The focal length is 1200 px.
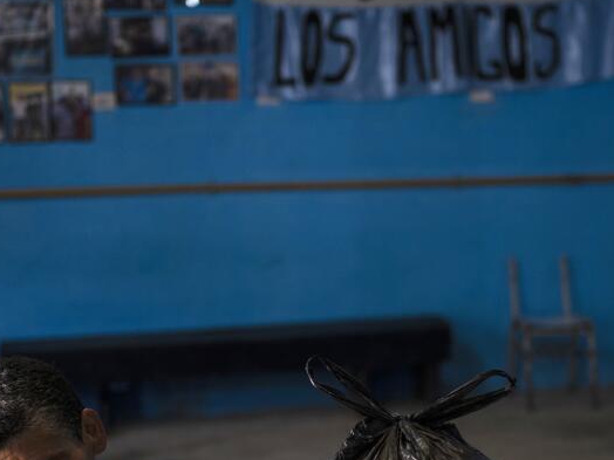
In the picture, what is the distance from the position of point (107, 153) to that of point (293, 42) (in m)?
1.20

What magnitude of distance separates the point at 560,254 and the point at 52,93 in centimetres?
303

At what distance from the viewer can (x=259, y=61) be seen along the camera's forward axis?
6.80 meters

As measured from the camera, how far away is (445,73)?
6.96m

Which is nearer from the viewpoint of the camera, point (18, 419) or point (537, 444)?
point (18, 419)

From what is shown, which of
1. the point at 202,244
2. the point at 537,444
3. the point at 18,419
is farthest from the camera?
the point at 202,244

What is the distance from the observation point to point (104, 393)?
6.45 meters

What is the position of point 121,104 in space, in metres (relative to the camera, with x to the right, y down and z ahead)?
(-1.01, -0.68, 6.71)

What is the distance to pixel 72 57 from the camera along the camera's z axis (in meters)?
6.63

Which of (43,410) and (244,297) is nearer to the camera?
(43,410)

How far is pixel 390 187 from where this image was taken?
6.96m

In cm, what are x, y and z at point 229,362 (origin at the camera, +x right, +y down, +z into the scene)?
(-41, 70, 638)

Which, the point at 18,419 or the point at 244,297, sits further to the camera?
the point at 244,297

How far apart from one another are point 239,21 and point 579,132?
6.81 feet

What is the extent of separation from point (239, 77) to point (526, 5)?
1.72 meters

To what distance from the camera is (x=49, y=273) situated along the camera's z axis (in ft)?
21.9

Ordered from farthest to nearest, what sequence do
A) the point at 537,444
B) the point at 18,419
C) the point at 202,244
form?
1. the point at 202,244
2. the point at 537,444
3. the point at 18,419

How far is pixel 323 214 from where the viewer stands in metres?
6.92

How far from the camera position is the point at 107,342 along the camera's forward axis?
21.1 feet

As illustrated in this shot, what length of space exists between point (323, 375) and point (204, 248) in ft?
3.21

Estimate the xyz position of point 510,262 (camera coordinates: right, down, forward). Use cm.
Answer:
(120, 19, 703)

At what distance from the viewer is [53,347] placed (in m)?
6.33

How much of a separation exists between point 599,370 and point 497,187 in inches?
50.1
